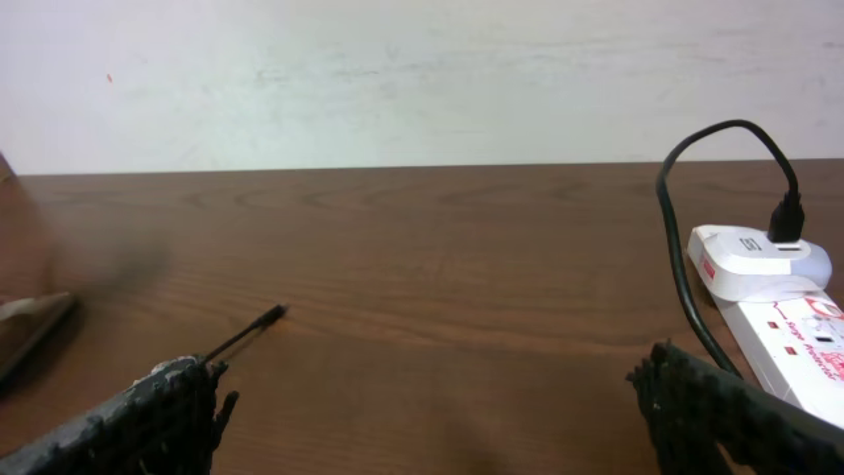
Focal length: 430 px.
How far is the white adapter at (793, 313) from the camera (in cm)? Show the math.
Actual size ≈ 6.5 cm
Edges: (739, 344), (826, 296)
Size in pixels = √((826 − 739)² + (344 − 296)²) = 99 px
Depth = focal length × actual size ÷ size in pixels = 430 × 6.5 ÷ 99 = 28.2 cm
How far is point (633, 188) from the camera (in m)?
0.49
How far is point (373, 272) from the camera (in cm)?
41.9
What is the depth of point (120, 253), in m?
0.52
